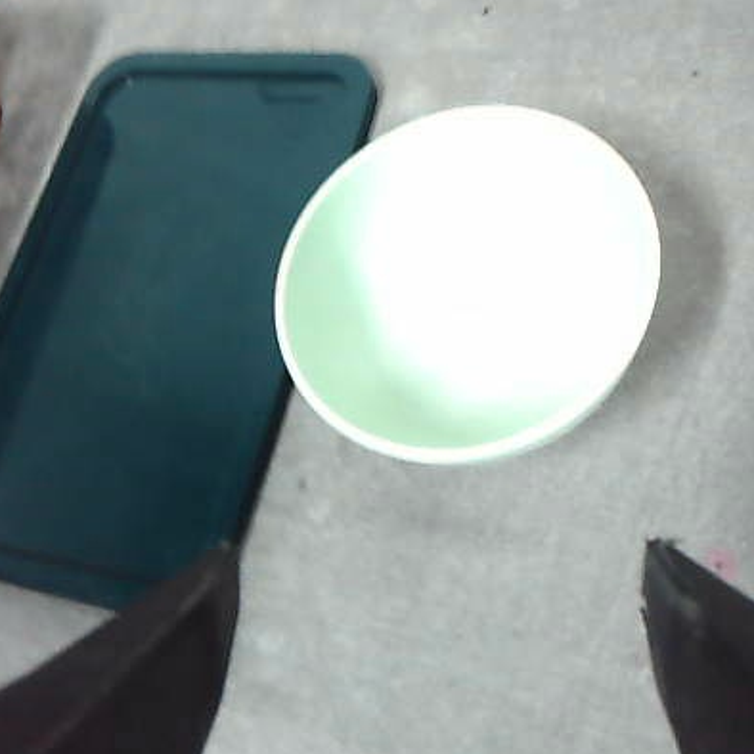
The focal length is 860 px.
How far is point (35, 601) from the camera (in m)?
0.35
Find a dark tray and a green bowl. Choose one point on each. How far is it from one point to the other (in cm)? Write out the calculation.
Dark tray: at (123, 347), depth: about 38.8 cm
Green bowl: at (471, 284), depth: about 36.3 cm
Offset in the image plane: about 15.7 cm
Depth offset = 38.8 - 36.3 = 2.5 cm
Total distance = sqrt(offset in the image plane^2 + depth offset^2) = sqrt(15.7^2 + 2.5^2) = 15.9 cm
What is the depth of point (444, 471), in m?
0.33
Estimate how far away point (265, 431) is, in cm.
35.2
